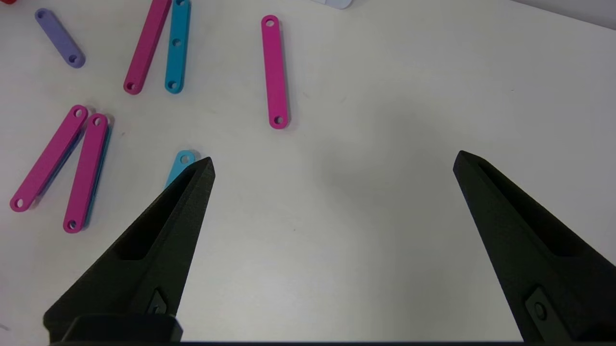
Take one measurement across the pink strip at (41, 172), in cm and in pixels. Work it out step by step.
Actual size ≈ 13.0 cm
Edge pixels: (16, 211), (85, 107)
Apparent size = sqrt((85 - 16)^2 + (211 - 107)^2) = 125 px
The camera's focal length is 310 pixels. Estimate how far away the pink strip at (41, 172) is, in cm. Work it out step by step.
Depth = focal length * actual size / apparent size = 310 * 13.0 / 125 = 32.2 cm
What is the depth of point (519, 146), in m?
0.328
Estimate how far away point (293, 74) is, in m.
0.350
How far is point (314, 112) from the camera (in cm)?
34.2
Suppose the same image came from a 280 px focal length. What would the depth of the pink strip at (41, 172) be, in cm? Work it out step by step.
Depth = focal length * actual size / apparent size = 280 * 13.0 / 125 = 29.1 cm
